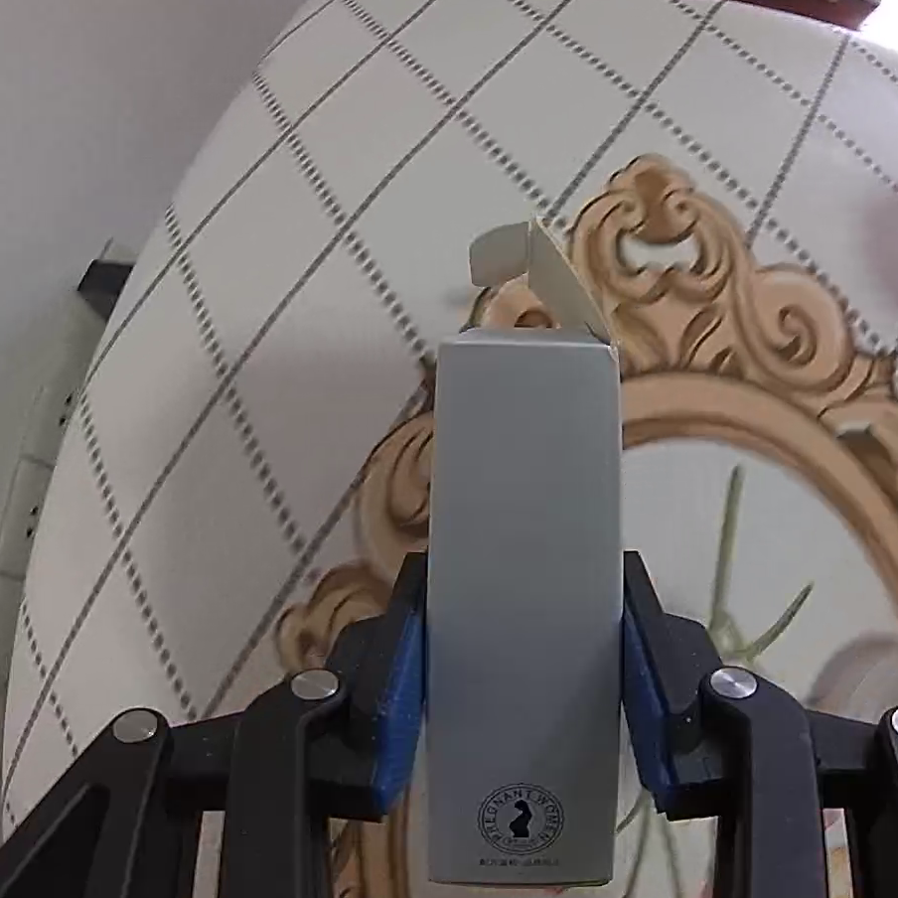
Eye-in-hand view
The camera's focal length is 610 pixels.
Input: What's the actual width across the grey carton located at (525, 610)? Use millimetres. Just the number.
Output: 32
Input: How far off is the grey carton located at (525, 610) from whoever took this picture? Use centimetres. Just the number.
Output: 9.6
